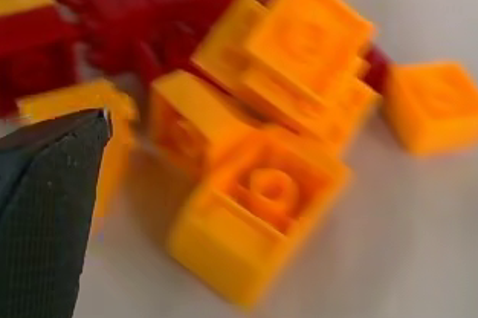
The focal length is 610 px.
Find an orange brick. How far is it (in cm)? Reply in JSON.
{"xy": [254, 213], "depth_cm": 18.1}
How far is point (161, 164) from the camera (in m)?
0.207
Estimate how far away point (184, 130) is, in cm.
19.4
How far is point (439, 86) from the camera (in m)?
0.235
